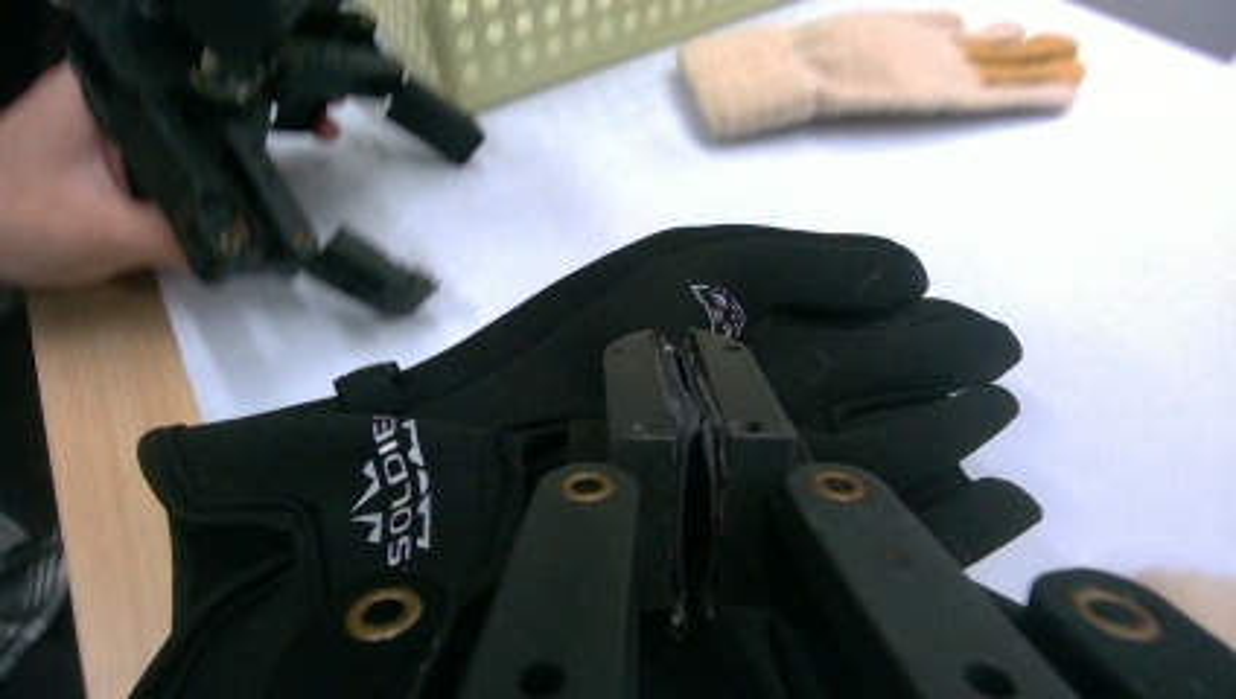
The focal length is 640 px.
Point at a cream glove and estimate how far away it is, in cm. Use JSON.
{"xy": [864, 65], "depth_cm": 29.3}
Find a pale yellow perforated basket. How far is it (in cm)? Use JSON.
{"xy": [488, 50], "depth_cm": 29.8}
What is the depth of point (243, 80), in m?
0.20
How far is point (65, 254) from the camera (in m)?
0.23
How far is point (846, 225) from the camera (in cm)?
26.7
